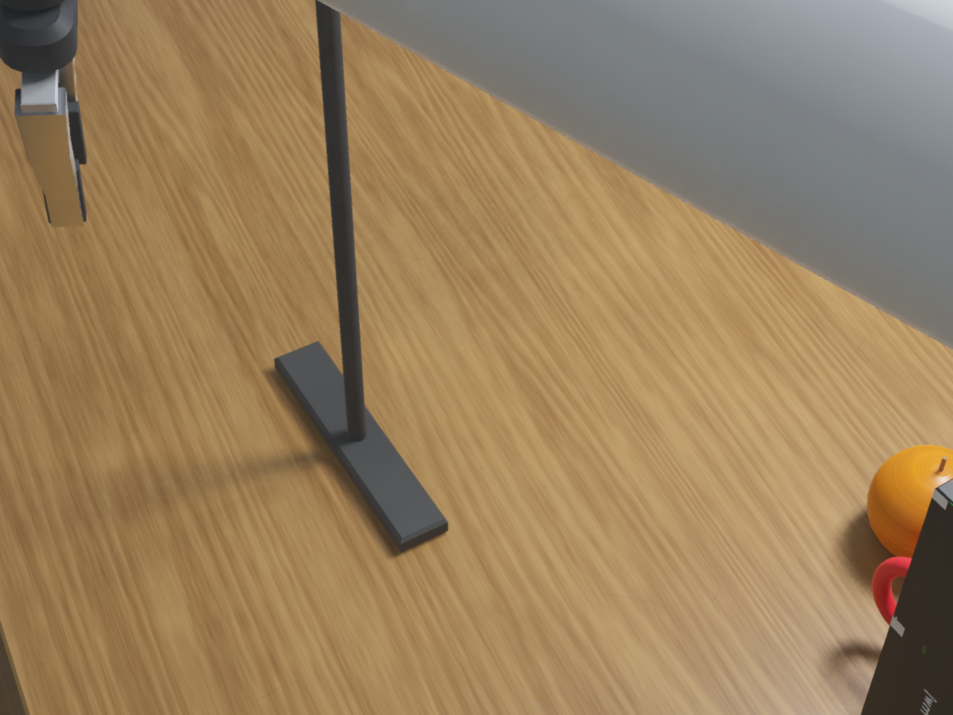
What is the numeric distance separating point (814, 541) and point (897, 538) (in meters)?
0.054

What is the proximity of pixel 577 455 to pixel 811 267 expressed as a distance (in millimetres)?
617

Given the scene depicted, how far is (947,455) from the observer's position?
0.910 metres

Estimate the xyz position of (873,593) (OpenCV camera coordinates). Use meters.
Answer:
(0.206, 0.122, 0.876)

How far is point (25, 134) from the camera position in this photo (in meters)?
0.733

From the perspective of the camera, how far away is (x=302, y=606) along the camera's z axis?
0.912 m

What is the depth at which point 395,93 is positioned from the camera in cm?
121.3

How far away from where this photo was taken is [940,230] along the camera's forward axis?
0.330 meters

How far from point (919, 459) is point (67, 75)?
19.00 inches

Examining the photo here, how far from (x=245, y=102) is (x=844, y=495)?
20.25 inches

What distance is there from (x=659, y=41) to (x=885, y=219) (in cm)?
6.7

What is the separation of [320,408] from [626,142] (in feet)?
2.032

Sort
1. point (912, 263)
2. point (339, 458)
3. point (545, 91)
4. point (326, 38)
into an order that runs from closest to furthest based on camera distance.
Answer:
point (912, 263)
point (545, 91)
point (326, 38)
point (339, 458)

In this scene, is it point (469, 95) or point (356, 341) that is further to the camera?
point (469, 95)

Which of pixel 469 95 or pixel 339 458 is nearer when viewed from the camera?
pixel 339 458

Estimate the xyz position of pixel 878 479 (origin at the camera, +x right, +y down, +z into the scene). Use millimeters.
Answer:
(218, 66, 918)

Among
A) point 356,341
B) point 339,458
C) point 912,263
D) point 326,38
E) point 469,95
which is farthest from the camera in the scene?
point 469,95

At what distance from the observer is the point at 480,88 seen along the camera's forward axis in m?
0.444

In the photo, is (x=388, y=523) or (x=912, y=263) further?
(x=388, y=523)

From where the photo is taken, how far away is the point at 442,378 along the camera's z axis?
3.366 ft

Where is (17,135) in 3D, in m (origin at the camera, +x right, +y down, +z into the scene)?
(-0.320, -0.154, 1.179)

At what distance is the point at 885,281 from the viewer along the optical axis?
1.145ft

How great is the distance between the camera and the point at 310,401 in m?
0.997
